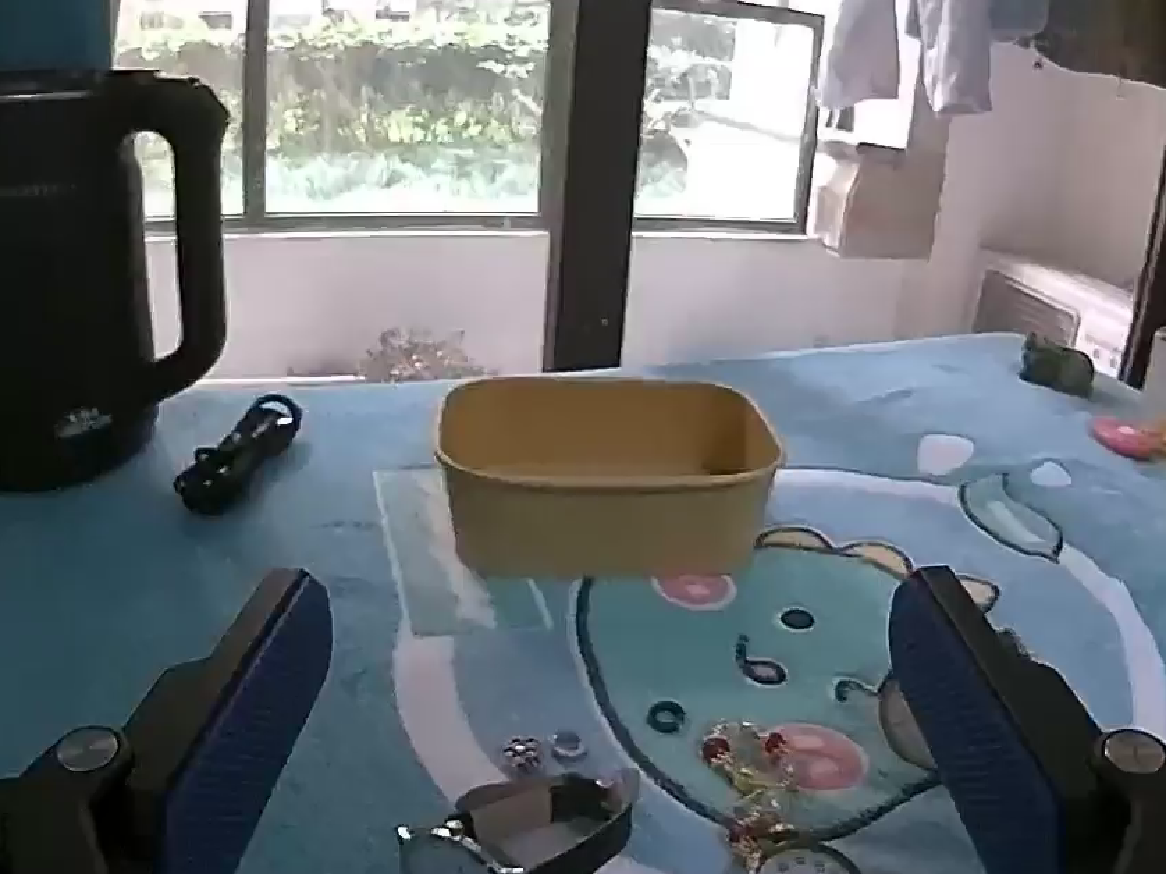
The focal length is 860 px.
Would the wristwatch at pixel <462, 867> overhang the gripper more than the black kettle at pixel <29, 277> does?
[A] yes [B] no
[B]
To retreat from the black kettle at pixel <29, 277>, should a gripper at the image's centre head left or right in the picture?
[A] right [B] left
[A]
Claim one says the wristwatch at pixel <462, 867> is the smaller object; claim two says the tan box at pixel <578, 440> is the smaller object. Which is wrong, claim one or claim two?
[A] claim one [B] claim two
[B]
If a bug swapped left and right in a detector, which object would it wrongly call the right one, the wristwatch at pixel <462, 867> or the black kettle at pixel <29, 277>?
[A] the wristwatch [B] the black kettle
[B]
